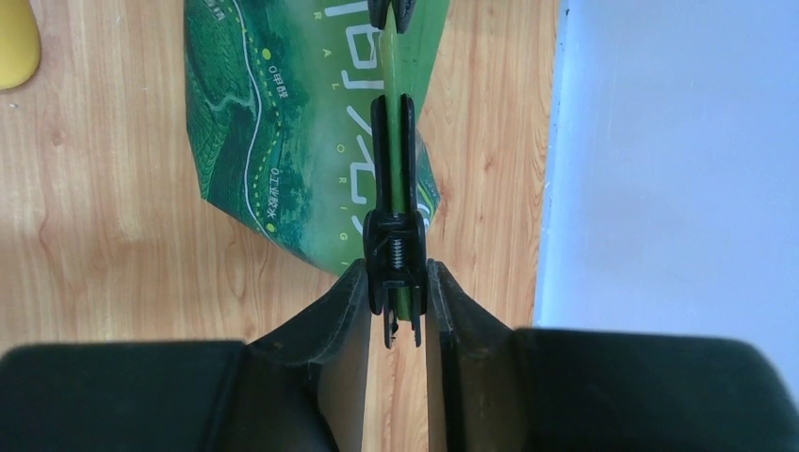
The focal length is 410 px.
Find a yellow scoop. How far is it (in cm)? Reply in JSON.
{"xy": [21, 51], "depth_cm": 22.4}
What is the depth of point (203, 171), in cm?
22.4
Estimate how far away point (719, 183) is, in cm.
35.6
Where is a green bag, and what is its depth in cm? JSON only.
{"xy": [284, 71], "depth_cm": 17.9}
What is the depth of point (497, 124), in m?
0.422
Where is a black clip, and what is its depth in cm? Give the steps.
Position in the image: (395, 251)
Edge pixels: (384, 96), (399, 307)
Size in pixels = √((399 − 384)² + (307 − 96)²) = 212 px
Actual size ≈ 7.1 cm
Depth = focal length × actual size ÷ size in pixels = 410 × 7.1 ÷ 212 = 13.7 cm
